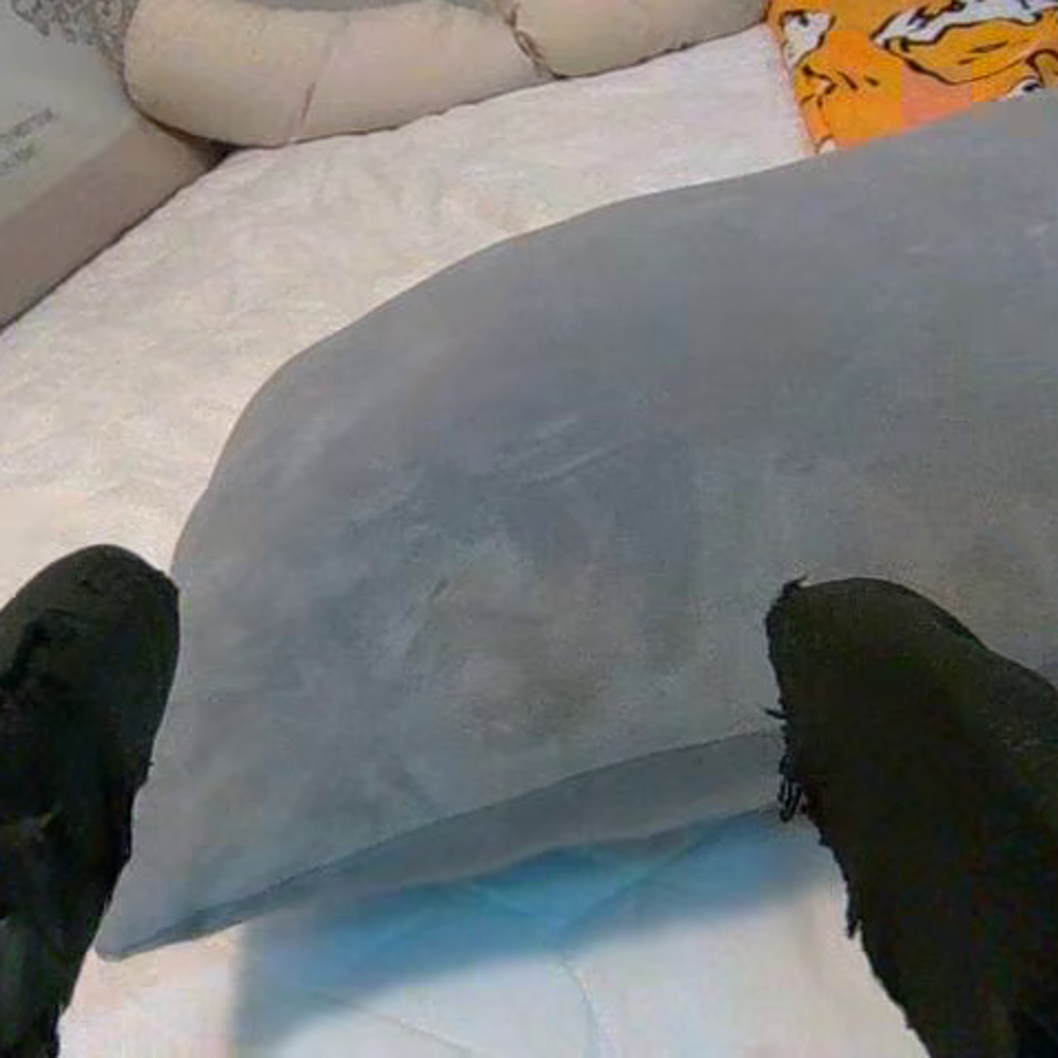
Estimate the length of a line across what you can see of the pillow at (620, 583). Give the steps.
Actual span: about 17.4 cm
Endpoints: (530, 236), (683, 823)
Span in the image = sqrt((683 - 530)^2 + (823 - 236)^2) = 607 px
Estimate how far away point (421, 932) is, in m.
0.271
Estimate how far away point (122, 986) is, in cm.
28.6
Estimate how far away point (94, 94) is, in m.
1.002
